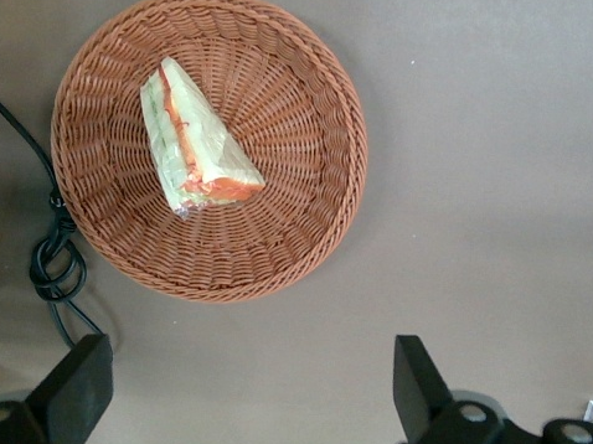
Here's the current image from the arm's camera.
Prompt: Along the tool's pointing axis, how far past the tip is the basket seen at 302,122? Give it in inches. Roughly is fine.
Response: 13 inches.

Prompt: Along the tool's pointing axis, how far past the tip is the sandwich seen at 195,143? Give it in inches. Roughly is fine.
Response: 9 inches.

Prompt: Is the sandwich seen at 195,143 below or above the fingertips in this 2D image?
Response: In the 2D image, the sandwich seen at 195,143 is above the fingertips.

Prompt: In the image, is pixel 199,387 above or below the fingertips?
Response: In the image, pixel 199,387 is below the fingertips.

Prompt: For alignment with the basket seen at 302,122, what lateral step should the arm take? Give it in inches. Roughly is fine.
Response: 1 inch to the right.

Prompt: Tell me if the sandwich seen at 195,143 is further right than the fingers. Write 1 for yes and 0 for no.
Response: 0

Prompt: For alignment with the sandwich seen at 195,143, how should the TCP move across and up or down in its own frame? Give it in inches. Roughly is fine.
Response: It's 3 inches to the left and 2 inches up.

